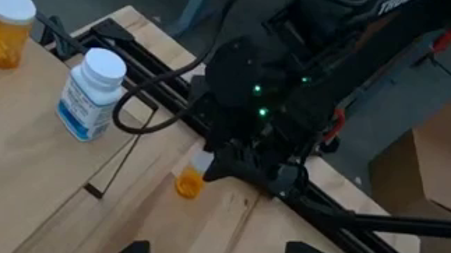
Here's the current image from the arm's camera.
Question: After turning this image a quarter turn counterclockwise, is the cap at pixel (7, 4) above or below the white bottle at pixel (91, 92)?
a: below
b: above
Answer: a

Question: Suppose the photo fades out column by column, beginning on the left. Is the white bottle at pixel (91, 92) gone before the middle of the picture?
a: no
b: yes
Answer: b

